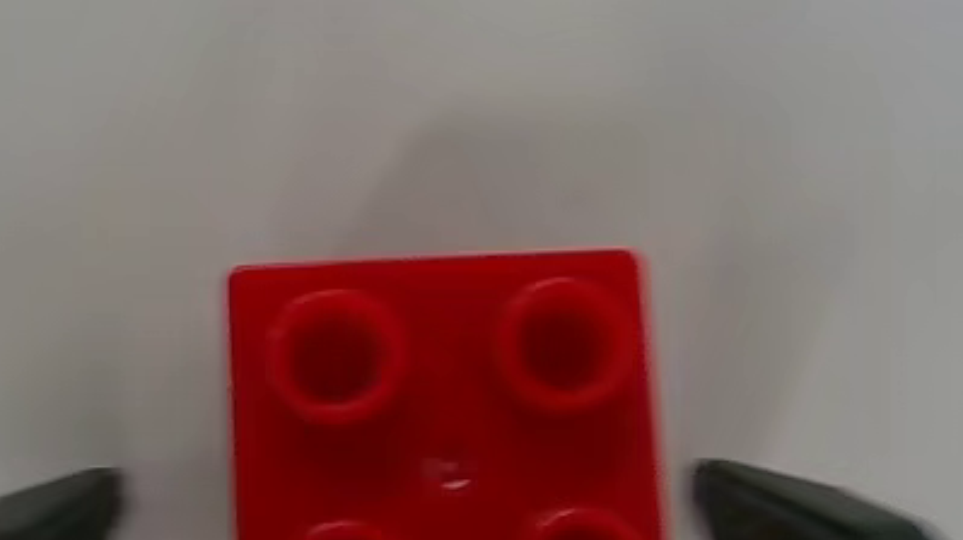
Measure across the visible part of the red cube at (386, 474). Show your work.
Real size ~ 4.0 cm
Edge pixels: (235, 483), (656, 459)
Size in pixels = sqrt((656 - 235)**2 + (483 - 459)**2) = 422 px
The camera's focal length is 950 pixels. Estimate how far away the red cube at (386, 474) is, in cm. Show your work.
Depth = focal length * real size / size in pixels = 950 * 4.0 / 422 = 9.0 cm
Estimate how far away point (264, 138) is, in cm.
11.9
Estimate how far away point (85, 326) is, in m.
0.115
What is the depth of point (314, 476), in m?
0.090
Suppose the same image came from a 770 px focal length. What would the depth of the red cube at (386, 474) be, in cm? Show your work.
Depth = focal length * real size / size in pixels = 770 * 4.0 / 422 = 7.3 cm
